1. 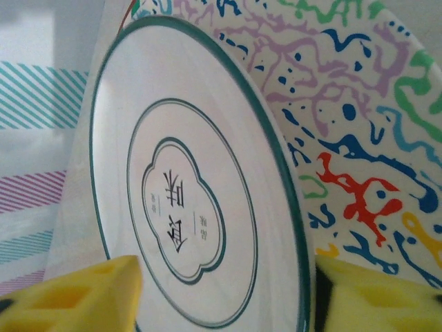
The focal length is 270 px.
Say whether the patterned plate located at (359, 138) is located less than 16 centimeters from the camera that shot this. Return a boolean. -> true
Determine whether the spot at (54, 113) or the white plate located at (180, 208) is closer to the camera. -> The white plate located at (180, 208), by the look of it.
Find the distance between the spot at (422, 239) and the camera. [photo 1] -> 8.5 centimeters or so.
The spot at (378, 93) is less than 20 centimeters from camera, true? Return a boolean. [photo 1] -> true
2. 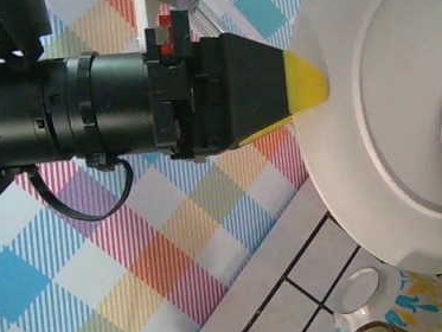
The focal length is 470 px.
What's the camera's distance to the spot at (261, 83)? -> Roughly 25.6 centimeters.
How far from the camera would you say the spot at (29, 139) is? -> Roughly 25.6 centimeters from the viewpoint.
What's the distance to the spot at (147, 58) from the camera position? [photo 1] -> It's about 14.1 centimeters away.
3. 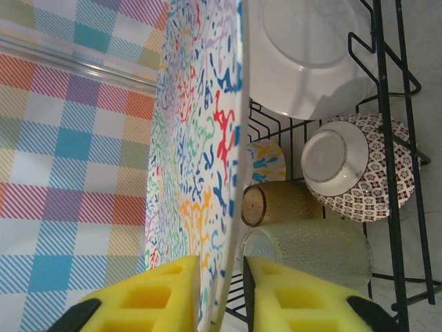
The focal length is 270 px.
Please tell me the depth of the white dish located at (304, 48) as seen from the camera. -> The camera is 28.1 centimeters from the white dish located at (304, 48).
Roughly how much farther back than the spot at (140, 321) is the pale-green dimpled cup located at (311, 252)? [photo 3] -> Around 17.5 centimeters deeper.
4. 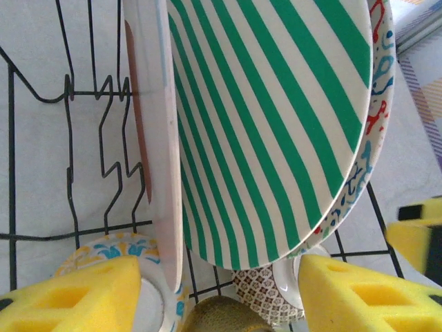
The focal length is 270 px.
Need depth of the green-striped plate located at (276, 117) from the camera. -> Close to 16.1 centimeters.
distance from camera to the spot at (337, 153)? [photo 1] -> Somewhere near 10.2 centimeters.
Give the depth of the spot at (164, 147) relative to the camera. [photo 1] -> Looks like 16.1 centimeters.
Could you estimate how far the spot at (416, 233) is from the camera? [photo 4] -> About 19.3 centimeters from the camera.
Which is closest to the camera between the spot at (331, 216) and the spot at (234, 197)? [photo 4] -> The spot at (331, 216) is closest.
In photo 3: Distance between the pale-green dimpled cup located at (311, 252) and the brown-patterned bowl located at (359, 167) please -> I get 8.6 centimeters.
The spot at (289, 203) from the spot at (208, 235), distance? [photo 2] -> About 17.5 centimeters apart.
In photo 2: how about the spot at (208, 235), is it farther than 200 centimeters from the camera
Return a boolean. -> false
